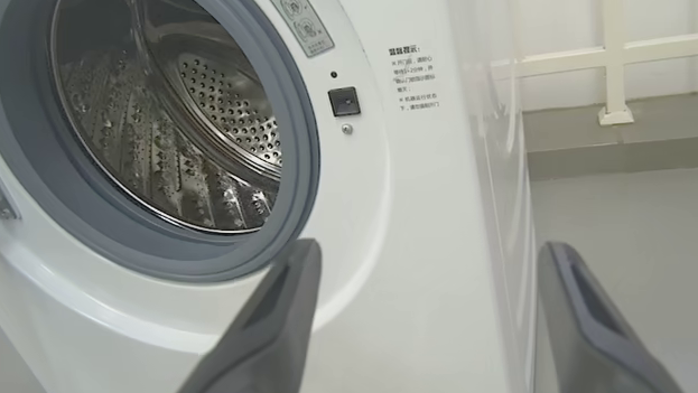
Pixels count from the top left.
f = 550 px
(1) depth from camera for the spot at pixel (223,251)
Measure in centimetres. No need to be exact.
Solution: It's 55 cm away.
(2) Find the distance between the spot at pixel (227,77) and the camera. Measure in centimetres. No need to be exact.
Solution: Somewhere near 76 cm.
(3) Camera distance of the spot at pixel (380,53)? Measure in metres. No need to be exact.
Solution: 0.36 m or so.
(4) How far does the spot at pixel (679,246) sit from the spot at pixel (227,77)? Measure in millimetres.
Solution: Around 737 mm, point to point.
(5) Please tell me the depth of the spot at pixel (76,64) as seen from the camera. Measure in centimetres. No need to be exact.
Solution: It's roughly 59 cm from the lens.
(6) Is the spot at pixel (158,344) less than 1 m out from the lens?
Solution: Yes
